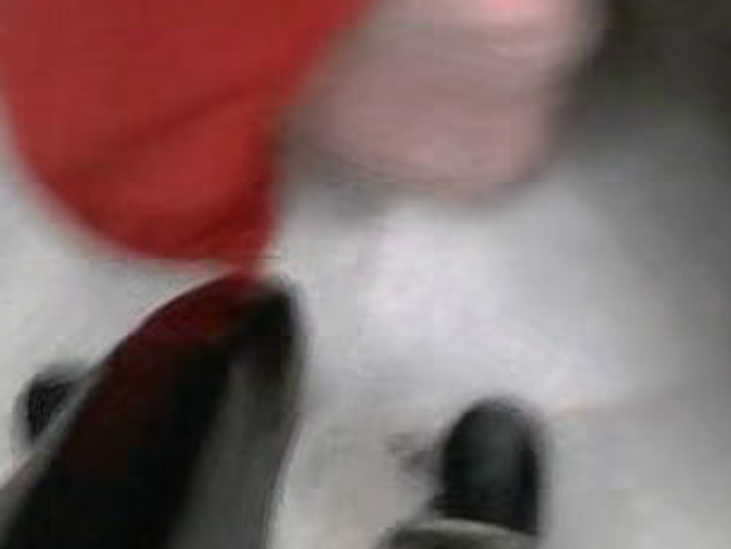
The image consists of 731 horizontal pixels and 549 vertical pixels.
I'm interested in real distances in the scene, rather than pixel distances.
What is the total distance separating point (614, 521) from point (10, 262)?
0.450m

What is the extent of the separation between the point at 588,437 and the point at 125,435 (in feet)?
1.924

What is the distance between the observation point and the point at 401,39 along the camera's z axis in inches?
12.60

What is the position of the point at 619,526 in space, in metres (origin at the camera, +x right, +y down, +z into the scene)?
(0.166, 0.165, 0.621)

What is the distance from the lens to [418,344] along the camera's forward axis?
2.109 feet

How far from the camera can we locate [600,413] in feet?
2.036

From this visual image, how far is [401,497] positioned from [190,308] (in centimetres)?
58.1

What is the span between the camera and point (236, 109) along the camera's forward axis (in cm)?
33.8

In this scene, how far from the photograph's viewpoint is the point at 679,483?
612 millimetres

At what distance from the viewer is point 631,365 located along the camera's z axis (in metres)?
0.615

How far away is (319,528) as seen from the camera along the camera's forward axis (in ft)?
2.176

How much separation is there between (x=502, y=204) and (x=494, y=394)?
12.5 centimetres

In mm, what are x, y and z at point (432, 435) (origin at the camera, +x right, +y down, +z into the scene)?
(44, 107, 644)

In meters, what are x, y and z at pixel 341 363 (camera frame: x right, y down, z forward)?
(-0.017, 0.059, 0.654)

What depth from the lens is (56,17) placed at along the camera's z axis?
287 millimetres

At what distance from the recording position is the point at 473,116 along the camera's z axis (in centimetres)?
35.7

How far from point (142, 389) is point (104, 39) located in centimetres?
24.0
